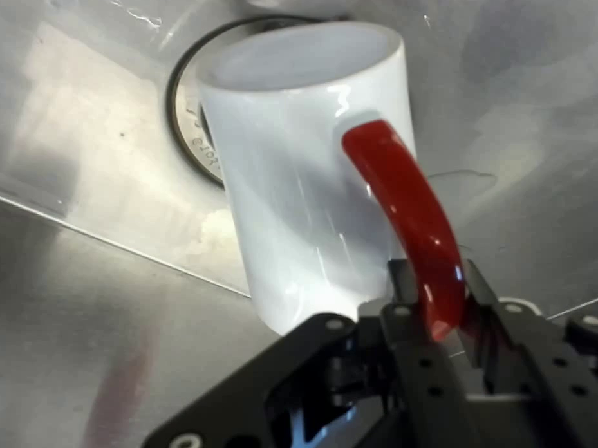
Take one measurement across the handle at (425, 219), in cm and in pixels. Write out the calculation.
True span: about 1.5 cm
Opposite edges: (397, 233), (443, 211)
Span in the image = sqrt((443 - 397)^2 + (233 - 211)^2) = 51 px
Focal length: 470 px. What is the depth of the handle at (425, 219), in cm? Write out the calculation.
Distance = focal length * true span / span in the image = 470 * 1.5 / 51 = 13.8 cm
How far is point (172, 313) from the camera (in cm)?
30.4
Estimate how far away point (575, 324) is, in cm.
11.9
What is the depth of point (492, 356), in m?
0.127
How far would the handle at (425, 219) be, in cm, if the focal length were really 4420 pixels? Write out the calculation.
Distance = focal length * true span / span in the image = 4420 * 1.5 / 51 = 130.0 cm
